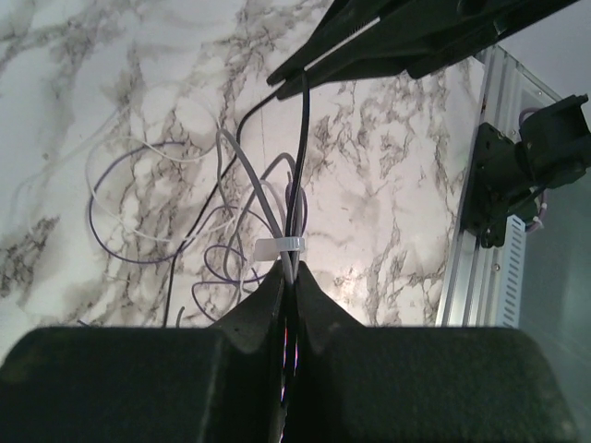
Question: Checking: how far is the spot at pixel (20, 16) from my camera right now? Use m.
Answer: 0.336 m from the camera.

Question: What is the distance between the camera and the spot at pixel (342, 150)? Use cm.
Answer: It's 43.7 cm away.

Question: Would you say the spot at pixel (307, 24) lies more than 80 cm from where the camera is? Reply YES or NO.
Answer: NO

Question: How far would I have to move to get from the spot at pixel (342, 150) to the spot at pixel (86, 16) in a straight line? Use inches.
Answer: 12.0 in or so.

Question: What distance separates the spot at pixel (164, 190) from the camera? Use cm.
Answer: Depth: 33.8 cm.

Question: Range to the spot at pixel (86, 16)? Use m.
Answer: 0.362 m or so.

